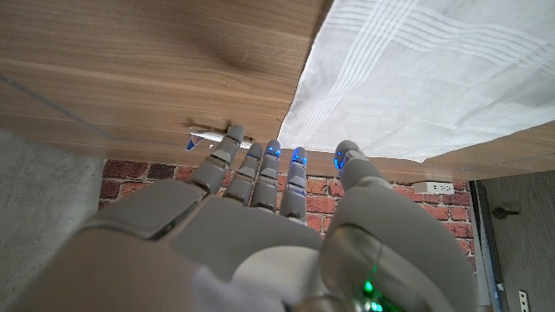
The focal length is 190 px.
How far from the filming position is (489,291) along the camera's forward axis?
5.176 ft

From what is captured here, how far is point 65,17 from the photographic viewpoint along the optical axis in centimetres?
17.6

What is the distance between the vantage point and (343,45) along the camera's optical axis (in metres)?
0.18

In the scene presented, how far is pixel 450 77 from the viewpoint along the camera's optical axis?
0.717 ft

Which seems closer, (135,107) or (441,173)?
(135,107)

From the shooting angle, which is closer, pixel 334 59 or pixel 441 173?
pixel 334 59

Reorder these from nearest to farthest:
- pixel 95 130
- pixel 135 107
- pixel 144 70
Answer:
pixel 144 70 < pixel 135 107 < pixel 95 130

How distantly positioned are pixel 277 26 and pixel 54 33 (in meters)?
0.21

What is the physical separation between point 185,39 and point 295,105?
6.04 inches

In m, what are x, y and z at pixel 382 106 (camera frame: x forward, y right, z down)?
(0.282, 0.153, -0.067)

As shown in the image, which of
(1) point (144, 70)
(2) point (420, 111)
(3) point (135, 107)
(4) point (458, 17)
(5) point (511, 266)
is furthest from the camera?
(5) point (511, 266)

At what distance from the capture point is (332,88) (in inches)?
9.59

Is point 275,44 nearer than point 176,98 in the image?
Yes

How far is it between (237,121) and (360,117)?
21.2 cm

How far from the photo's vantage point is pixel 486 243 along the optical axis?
5.314 feet

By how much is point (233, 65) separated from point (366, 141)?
0.31 metres

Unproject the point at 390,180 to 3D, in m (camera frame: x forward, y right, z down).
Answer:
(0.843, 0.498, 0.101)

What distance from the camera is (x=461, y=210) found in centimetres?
90.9

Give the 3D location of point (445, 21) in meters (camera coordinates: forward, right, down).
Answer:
(0.157, 0.136, -0.100)

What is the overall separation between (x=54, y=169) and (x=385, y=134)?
0.89 m

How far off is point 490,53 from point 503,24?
0.117ft

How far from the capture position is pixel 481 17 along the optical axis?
152 mm

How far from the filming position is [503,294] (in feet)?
4.87
